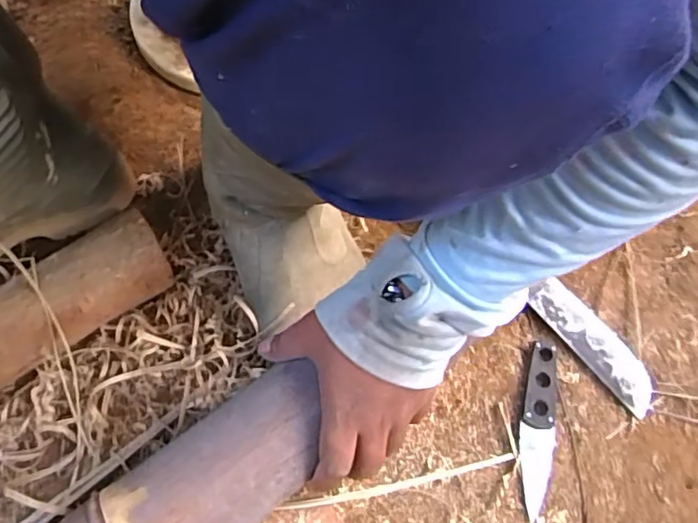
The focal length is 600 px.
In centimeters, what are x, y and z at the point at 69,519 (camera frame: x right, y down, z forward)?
(-18.2, 16.8, 37.6)

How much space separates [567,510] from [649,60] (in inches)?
16.35

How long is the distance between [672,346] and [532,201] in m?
0.332

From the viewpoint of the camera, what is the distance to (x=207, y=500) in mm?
375

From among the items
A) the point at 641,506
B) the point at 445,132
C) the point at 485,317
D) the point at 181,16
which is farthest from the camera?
the point at 641,506

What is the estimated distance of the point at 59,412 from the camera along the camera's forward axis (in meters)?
0.478

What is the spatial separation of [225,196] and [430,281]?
19.9 cm

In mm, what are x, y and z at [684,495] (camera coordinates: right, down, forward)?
(283, 198, 499)

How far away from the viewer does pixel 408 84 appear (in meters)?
0.176

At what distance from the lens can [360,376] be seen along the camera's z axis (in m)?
0.372

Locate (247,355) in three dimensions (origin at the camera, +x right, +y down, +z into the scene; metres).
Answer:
(-0.088, 0.083, 0.517)

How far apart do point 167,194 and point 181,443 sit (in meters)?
0.273

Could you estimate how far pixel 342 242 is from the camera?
0.530 meters

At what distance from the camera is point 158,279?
50.5 centimetres

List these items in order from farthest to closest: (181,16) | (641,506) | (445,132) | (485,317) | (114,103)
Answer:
(114,103) → (641,506) → (485,317) → (181,16) → (445,132)

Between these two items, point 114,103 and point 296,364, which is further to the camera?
point 114,103

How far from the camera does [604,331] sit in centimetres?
55.1

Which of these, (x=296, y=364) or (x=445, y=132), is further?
(x=296, y=364)

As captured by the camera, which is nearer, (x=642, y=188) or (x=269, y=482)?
(x=642, y=188)

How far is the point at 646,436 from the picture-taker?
522 mm

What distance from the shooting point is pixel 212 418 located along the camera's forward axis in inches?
16.08

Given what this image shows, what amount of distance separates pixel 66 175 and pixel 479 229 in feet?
1.129

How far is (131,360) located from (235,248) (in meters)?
0.132
